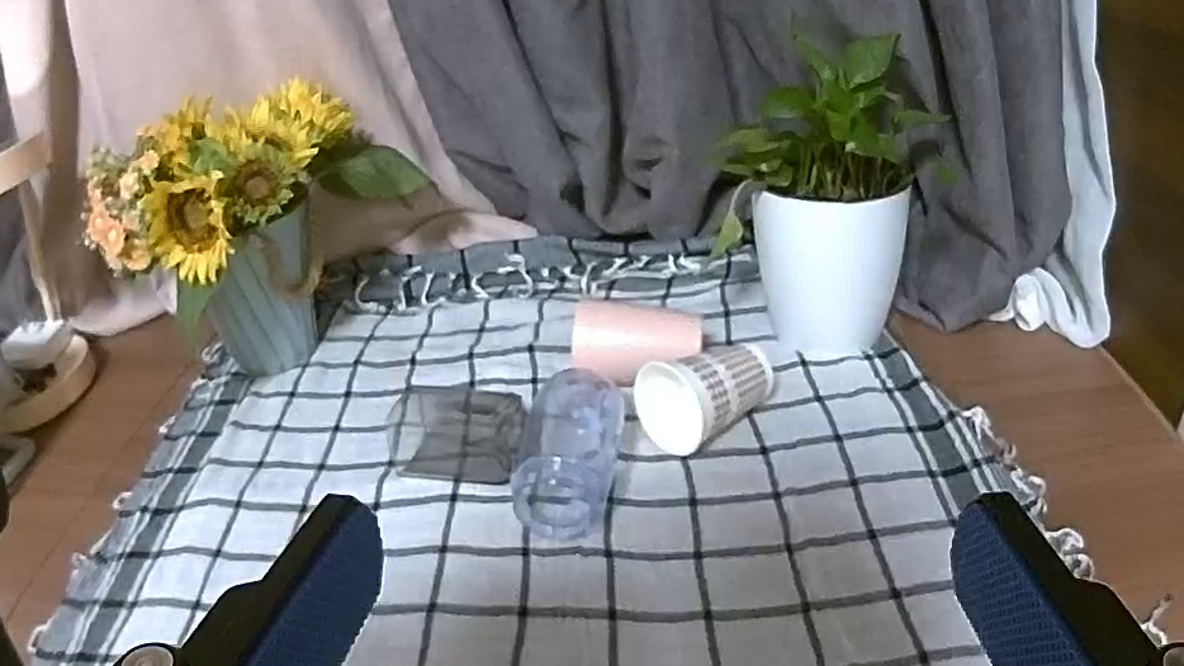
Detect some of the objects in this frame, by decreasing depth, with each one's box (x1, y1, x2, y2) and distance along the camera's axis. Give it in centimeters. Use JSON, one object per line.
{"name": "green plant white pot", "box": [207, 207, 318, 377], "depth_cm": 69.1}
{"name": "pink cup", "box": [570, 298, 704, 384], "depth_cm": 63.7}
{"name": "white patterned cup", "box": [633, 345, 775, 457], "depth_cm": 56.9}
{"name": "sunflower bouquet vase", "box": [85, 79, 428, 377], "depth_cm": 54.9}
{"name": "clear plastic bottle", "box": [511, 368, 624, 542], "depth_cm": 49.1}

